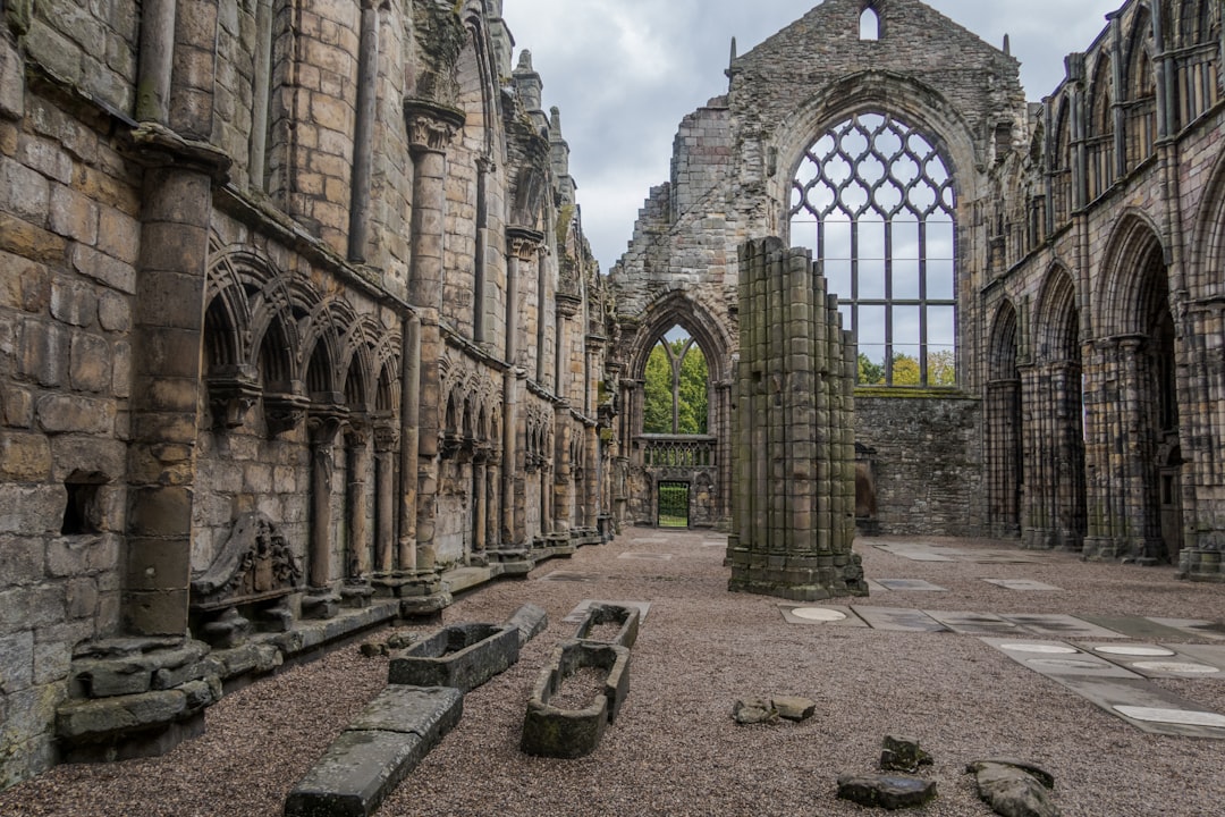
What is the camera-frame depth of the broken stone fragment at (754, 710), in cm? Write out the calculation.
Edge pixels: (731, 713), (776, 710)
Actual span parallel to the image plane ≈ 25.0 cm
Span in pixels = √((776 - 731)² + (713 - 710)²) = 45 px
Focal length ≈ 910 px
Depth = focal length · actual span / span in pixels = 910 · 25.0 / 45 = 505.6 cm
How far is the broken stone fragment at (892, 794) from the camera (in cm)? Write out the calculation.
Edge pixels: (836, 791), (936, 791)
Actual span parallel to the image plane ≈ 40.6 cm
Span in pixels = 936 - 836 = 100 px
Depth = focal length · actual span / span in pixels = 910 · 40.6 / 100 = 369.5 cm
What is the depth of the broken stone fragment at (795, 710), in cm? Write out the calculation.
Edge pixels: (771, 706), (815, 711)
Actual span parallel to the image plane ≈ 25.0 cm
Span in pixels = √((815 - 771)² + (711 - 706)²) = 44 px
Depth = focal length · actual span / span in pixels = 910 · 25.0 / 44 = 517.0 cm
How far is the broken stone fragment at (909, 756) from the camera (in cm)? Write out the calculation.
Edge pixels: (879, 756), (933, 761)
Actual span parallel to the image plane ≈ 24.9 cm
Span in pixels = √((933 - 879)² + (761 - 756)²) = 54 px
Depth = focal length · actual span / span in pixels = 910 · 24.9 / 54 = 419.6 cm
